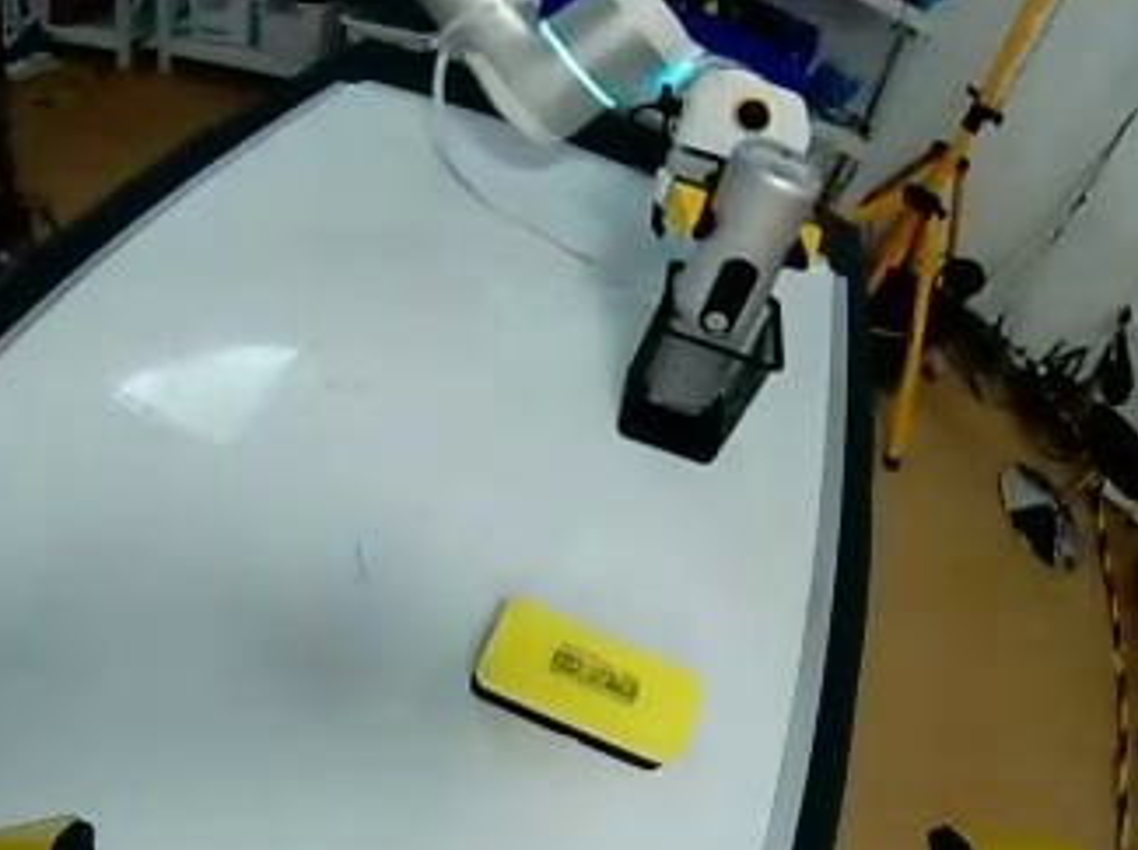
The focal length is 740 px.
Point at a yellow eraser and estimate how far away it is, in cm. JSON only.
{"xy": [569, 676], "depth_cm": 35.2}
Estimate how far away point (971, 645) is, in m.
1.477
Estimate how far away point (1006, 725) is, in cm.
136.8
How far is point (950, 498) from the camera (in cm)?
173.5
